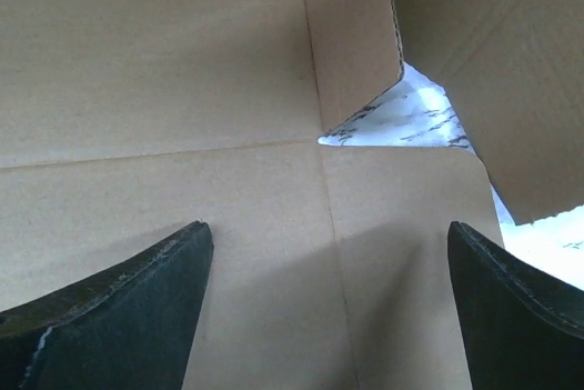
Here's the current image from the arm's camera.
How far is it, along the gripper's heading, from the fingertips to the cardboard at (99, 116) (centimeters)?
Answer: Roughly 3.3 centimeters.
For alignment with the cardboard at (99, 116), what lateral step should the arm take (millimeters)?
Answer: Left: 74 millimeters.
